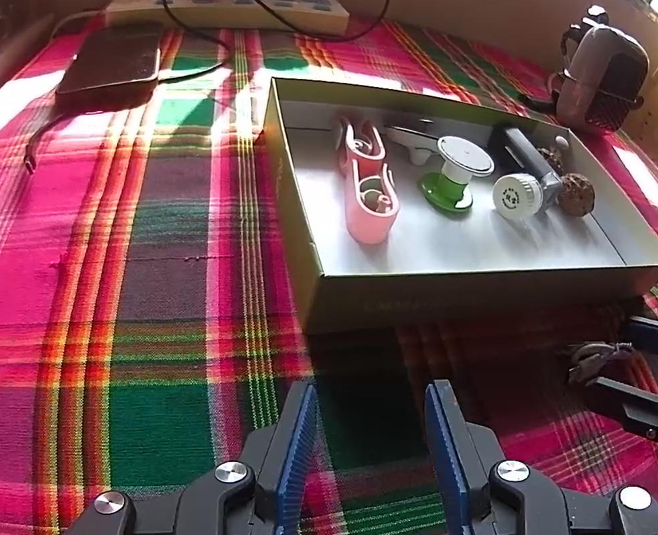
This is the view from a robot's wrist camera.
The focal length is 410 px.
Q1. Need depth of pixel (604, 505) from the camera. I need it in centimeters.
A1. around 6.0 centimeters

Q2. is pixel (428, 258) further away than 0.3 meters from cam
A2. no

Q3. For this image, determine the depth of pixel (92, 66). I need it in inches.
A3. around 9.7 inches

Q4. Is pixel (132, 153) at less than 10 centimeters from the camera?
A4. no

